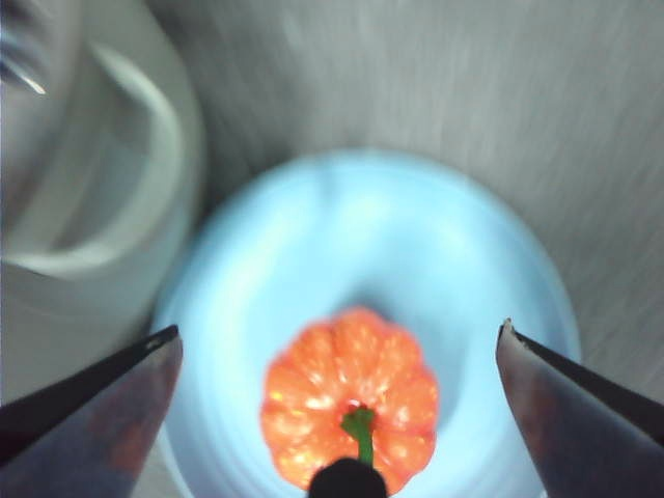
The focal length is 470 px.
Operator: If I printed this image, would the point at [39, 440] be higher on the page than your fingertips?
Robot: no
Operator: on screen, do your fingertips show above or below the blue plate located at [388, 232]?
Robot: below
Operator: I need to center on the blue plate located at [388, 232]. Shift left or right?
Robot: right
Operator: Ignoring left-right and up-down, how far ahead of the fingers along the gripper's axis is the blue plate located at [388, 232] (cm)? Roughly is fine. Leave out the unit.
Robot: 12
